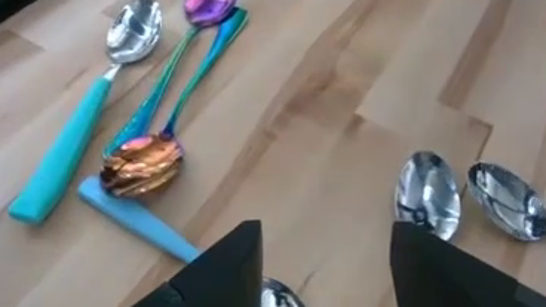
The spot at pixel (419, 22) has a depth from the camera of 16 inches.
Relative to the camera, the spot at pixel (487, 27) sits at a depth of 16 inches.
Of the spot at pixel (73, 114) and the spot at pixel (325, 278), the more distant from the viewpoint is the spot at pixel (73, 114).
